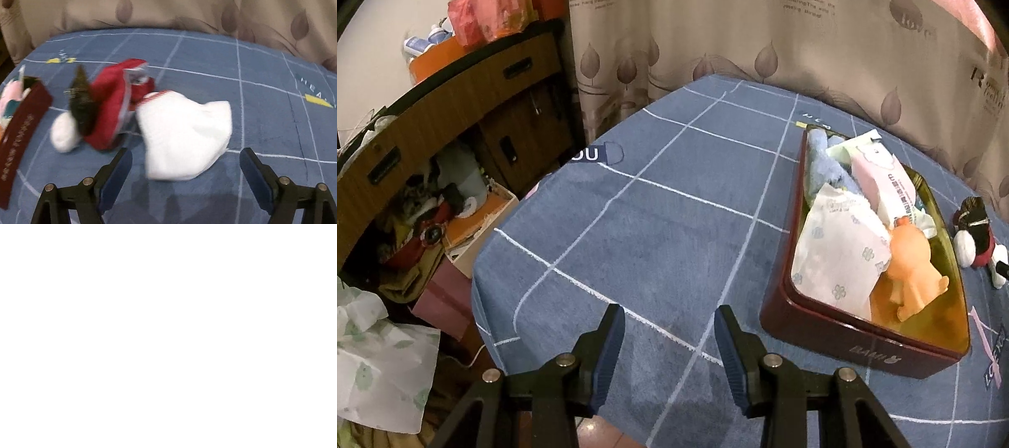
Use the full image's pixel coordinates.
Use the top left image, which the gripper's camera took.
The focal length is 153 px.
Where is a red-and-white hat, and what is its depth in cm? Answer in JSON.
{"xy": [105, 111], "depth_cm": 12.8}
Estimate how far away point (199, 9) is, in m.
0.288
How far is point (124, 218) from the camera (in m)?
0.101
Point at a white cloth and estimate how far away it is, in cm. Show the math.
Location: (187, 130)
Edges: (142, 135), (231, 135)
Apparent span = 231 - 142 = 89 px
Actual span ≈ 8.1 cm
Distance = focal length × actual span / apparent span = 153 × 8.1 / 89 = 13.9 cm
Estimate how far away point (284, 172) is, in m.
0.131
